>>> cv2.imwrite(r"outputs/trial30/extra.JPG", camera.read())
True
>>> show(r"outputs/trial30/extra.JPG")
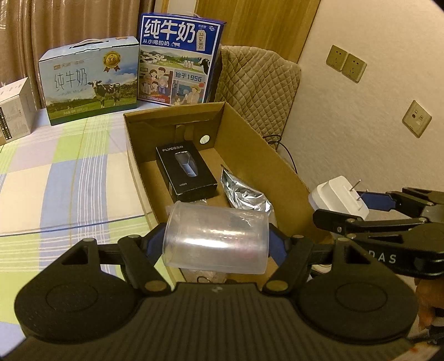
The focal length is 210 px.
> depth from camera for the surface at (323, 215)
Looks like 17cm.
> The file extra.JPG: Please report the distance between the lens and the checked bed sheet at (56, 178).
I'd say 34cm.
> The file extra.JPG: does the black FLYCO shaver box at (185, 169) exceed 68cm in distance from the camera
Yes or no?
No
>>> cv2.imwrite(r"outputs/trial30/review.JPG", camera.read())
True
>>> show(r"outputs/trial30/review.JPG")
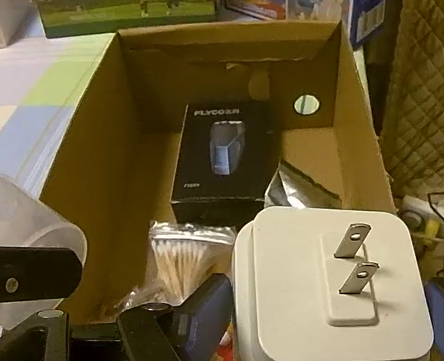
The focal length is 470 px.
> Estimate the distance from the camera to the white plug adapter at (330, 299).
Looks like 12cm.
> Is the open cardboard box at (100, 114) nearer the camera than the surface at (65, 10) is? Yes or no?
Yes
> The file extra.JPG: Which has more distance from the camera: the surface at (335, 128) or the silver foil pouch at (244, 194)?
The surface at (335, 128).
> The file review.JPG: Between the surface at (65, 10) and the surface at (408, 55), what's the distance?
About 52cm.
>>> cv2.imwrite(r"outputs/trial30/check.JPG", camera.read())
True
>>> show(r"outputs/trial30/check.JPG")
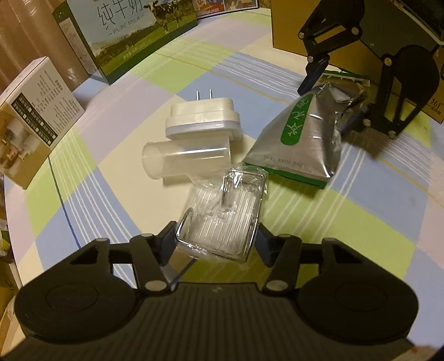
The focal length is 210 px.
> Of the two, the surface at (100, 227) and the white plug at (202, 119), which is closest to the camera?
The white plug at (202, 119).
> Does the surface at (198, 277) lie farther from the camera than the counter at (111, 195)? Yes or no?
No
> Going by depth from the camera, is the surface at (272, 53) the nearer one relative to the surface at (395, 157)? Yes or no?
No
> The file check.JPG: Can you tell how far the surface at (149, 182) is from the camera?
Its depth is about 21cm.
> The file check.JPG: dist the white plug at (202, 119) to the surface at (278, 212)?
About 10cm.
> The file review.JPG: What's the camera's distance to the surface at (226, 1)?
It's roughly 68cm from the lens.
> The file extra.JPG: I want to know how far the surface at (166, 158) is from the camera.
Maybe 38cm.
